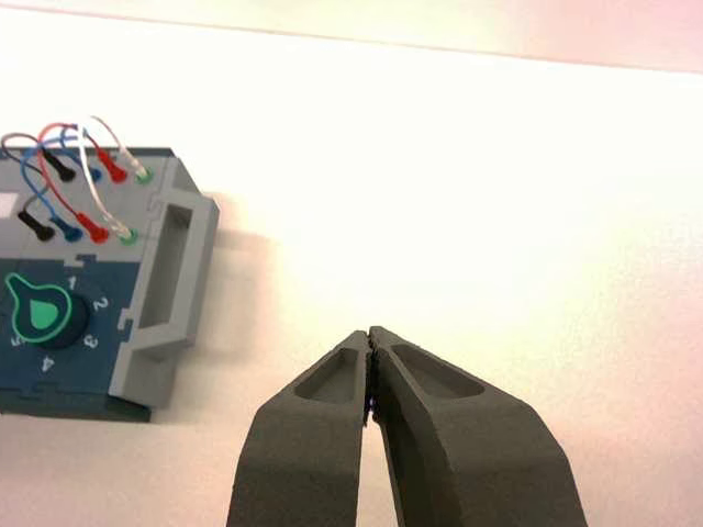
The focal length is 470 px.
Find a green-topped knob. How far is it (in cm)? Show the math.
Pixel: (52, 312)
Edges: (15, 306), (85, 327)
Apparent span = sqrt((85 - 15)**2 + (327 - 306)**2) = 73 px
Physical span ~ 5.0 cm
Depth = focal length * physical span / apparent span = 470 * 5.0 / 73 = 32.2 cm
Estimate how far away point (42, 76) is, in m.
0.571
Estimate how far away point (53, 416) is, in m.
0.380
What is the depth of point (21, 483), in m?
0.375
